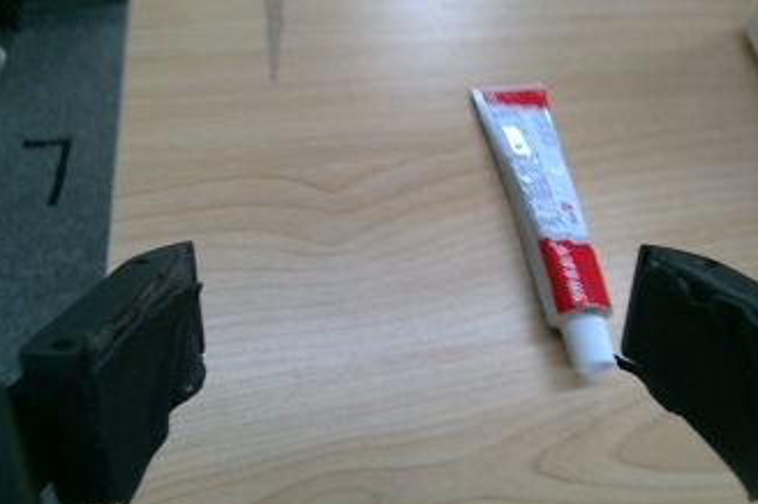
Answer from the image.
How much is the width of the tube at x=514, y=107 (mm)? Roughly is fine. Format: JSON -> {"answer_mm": 23}
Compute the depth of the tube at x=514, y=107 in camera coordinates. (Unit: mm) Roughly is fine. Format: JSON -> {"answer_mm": 221}
